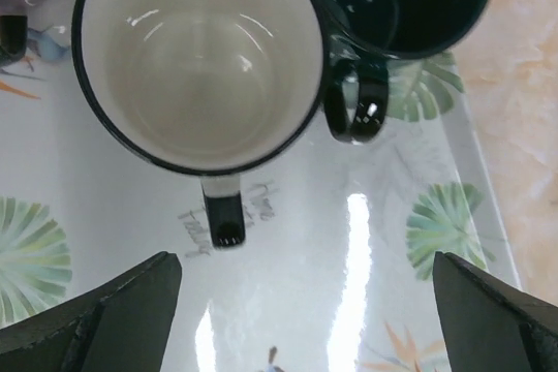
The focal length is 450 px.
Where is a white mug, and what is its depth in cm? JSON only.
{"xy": [202, 40], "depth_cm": 24.3}
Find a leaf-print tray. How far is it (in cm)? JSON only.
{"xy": [28, 209], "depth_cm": 23.6}
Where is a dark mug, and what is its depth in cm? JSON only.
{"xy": [402, 4], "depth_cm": 25.8}
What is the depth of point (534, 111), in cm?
30.9
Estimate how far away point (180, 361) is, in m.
0.27
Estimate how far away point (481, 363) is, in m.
0.11
